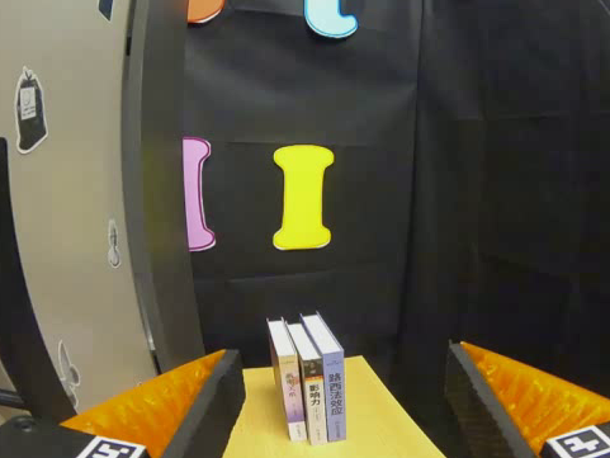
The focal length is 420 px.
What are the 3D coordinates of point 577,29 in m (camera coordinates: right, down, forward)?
(0.525, -0.416, 0.562)

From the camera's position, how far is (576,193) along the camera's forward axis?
647 millimetres

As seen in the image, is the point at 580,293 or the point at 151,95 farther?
the point at 580,293

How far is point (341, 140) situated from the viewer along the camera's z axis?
111.2cm

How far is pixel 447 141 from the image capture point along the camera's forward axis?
104.5cm

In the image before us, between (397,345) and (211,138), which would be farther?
(397,345)

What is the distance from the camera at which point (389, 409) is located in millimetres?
759

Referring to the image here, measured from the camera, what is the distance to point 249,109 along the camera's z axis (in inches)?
39.91

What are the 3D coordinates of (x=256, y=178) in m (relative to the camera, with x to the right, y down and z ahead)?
(-0.129, -0.150, 1.067)

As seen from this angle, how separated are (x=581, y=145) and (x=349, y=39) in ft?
2.401

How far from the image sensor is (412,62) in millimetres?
1114

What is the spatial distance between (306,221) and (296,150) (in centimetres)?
22.6

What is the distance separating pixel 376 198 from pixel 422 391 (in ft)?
2.418

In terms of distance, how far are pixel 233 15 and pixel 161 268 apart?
0.816 metres

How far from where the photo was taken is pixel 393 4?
1052 mm

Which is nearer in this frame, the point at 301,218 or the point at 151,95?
the point at 151,95

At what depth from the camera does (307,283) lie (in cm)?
118.5

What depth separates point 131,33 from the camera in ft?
1.221

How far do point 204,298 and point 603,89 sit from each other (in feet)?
3.581

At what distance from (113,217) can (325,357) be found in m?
0.395

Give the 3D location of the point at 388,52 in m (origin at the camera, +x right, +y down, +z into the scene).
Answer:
(0.246, -0.589, 1.083)

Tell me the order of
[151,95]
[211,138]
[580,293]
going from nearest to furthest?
[151,95] → [580,293] → [211,138]

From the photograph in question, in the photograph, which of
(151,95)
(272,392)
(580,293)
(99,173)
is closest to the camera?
(99,173)
